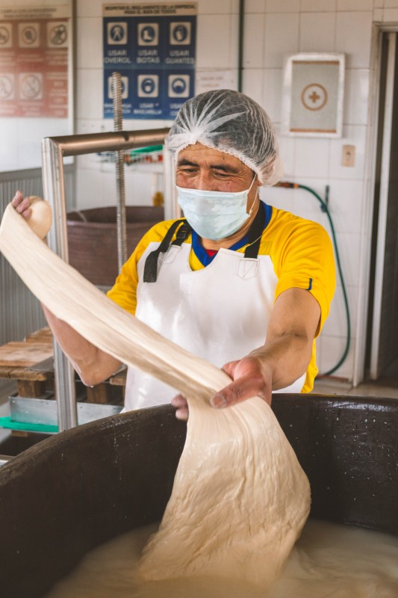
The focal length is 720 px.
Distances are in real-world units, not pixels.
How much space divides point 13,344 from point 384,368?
2.61 meters

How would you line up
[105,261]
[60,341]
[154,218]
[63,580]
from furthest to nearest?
[154,218]
[105,261]
[60,341]
[63,580]

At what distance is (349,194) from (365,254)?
1.17 feet

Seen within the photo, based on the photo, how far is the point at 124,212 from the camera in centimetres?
240

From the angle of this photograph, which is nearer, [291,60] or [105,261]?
[105,261]

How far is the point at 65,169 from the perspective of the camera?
14.8ft

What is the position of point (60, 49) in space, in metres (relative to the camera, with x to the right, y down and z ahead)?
(-0.87, -1.57, 4.53)

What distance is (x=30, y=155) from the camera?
4.70 metres

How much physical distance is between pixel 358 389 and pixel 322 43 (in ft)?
6.53

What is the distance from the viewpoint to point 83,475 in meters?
1.21

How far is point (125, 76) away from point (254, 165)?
9.82ft

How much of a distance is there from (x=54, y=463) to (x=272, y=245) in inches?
30.9

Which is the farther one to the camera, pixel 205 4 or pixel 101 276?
pixel 205 4

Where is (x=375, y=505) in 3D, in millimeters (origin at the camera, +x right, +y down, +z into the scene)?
(341, 398, 1390)

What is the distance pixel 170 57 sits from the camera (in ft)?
14.2

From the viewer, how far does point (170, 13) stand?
425 cm

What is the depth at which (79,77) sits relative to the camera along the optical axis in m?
4.56

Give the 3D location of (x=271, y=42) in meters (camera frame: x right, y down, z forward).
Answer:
(0.41, -1.45, 4.09)

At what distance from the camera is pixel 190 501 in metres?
1.22

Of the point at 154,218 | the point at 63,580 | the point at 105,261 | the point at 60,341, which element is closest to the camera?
the point at 63,580

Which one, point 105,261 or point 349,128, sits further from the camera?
point 349,128

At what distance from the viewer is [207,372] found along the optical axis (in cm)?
115

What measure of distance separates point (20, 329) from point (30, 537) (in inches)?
128
